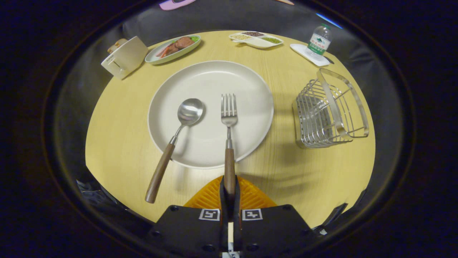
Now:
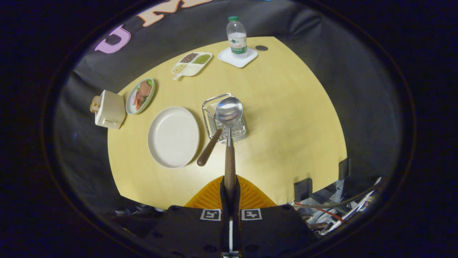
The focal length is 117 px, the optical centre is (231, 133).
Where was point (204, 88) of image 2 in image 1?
[273, 64]
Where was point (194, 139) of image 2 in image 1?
[247, 121]
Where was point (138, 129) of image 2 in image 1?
[147, 82]
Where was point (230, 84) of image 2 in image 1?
[306, 73]
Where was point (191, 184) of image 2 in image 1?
hidden
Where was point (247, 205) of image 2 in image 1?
on the gripper
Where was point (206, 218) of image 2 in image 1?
on the gripper
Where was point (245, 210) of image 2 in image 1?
on the gripper
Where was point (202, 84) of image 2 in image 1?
[271, 60]
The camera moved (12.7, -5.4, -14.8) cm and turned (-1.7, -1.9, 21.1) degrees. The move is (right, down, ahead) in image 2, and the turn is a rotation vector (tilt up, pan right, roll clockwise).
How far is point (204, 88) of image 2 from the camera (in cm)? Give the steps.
Match in image 1: (273, 64)
Lens distortion: too large to triangulate
Depth by eye ≈ 37.3 cm
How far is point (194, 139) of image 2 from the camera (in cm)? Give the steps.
Match in image 1: (247, 121)
Lens distortion: small
Corrected for the turn = (247, 121) rotated by (1.7, 1.9, -21.1) degrees = (245, 112)
Parallax in x = 245 - 194 = 51 px
Pixels from centre = 245 - 231 = 14 px
Depth = (focal length * move right - pixels from centre * move ahead) / parallax = (117 * 12.7 - 14 * (-14.8)) / 51 = (1485.9 - (-207.2)) / 51 = 1693.1 / 51 = 33.2 cm
